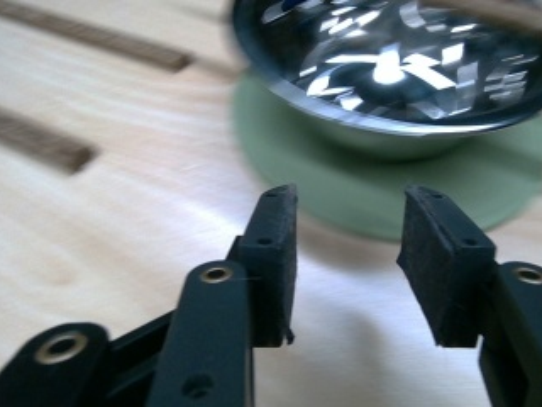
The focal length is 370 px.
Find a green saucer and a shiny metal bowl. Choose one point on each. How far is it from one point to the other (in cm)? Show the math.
Green saucer: at (490, 172), depth ≈ 16.4 cm
Shiny metal bowl: at (410, 78), depth ≈ 17.4 cm
Gap in the image plane ≈ 5.6 cm
Depth gap = 17.4 - 16.4 = 1.0 cm
Straight-line distance = √(gap in the image plane² + depth gap²) = √(5.6² + 1.0²) = 5.7 cm
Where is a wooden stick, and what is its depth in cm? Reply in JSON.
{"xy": [51, 146], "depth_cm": 16.0}
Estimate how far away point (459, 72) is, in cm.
17.4
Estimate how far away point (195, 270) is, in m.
0.07
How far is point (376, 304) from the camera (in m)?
0.13
